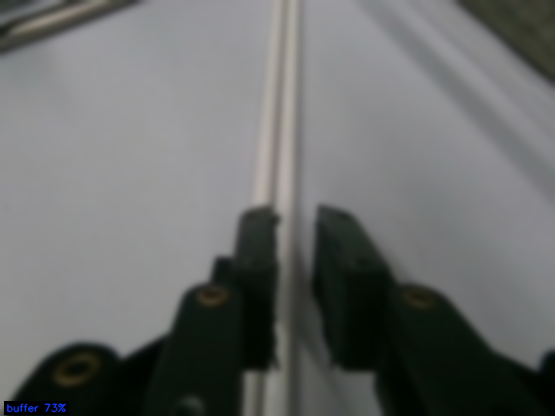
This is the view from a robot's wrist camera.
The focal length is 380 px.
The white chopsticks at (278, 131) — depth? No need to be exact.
That's 144 millimetres.
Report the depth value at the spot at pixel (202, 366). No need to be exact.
Close to 52 millimetres.
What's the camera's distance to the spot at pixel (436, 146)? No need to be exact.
Approximately 135 millimetres.
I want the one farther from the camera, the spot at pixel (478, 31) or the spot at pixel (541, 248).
It would be the spot at pixel (478, 31).
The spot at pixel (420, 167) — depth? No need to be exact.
I'd say 133 millimetres.
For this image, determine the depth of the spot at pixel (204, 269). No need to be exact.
Looks like 126 millimetres.
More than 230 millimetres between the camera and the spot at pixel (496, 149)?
No.
